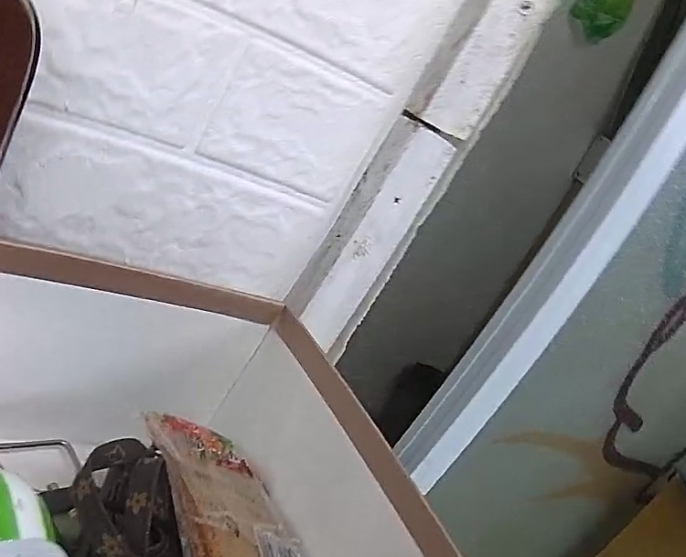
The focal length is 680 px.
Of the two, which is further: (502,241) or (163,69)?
(502,241)

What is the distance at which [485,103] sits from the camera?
0.387 meters

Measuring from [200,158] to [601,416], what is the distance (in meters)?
0.505

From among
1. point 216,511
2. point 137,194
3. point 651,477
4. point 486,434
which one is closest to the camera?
point 216,511

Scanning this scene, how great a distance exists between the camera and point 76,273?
0.930ft

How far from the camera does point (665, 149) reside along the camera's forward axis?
451 mm

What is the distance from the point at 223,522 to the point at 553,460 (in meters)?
0.490

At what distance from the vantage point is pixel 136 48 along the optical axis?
30.1cm

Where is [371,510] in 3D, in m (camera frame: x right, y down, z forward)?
(0.014, 0.101, 0.288)

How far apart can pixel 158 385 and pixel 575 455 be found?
1.659 feet

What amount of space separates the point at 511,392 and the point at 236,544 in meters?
0.314

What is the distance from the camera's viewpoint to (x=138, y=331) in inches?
12.60

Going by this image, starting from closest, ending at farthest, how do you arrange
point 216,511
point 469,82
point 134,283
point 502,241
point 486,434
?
point 216,511 → point 134,283 → point 469,82 → point 486,434 → point 502,241

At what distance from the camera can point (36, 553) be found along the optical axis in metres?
0.203

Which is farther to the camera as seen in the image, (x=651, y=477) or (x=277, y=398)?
(x=651, y=477)

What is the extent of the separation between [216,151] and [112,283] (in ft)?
0.314

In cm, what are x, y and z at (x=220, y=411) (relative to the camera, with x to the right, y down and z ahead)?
(-6.9, 7.5, 37.6)

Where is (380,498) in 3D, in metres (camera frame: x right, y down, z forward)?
(0.018, 0.095, 0.287)

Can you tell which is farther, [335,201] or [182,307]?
[335,201]

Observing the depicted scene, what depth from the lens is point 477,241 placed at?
1.791 meters

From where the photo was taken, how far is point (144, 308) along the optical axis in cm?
31.5

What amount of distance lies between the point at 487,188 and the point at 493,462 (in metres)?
1.192

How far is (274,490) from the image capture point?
0.334m
